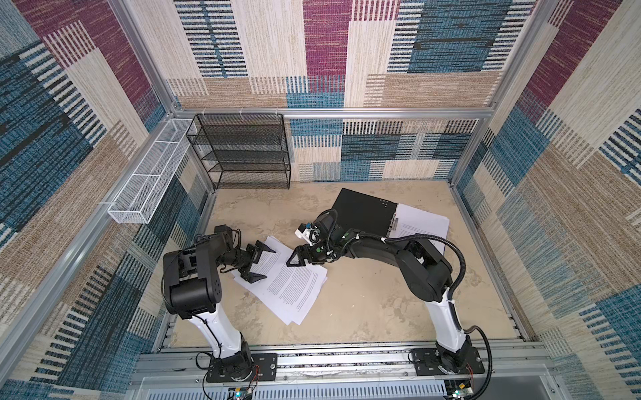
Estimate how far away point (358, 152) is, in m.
1.149
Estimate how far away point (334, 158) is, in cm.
117.5
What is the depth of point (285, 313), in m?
0.855
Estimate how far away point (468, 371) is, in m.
0.732
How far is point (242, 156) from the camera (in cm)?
114.4
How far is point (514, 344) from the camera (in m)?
0.810
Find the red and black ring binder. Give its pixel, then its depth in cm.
(370, 214), 111.4 cm
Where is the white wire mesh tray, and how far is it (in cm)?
(176, 137), 91.6 cm
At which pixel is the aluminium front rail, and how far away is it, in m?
(176, 367), 0.766 m
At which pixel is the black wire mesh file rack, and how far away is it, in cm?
(239, 151), 112.9 cm
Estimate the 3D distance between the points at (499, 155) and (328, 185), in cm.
70.0
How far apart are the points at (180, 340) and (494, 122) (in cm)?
135.7
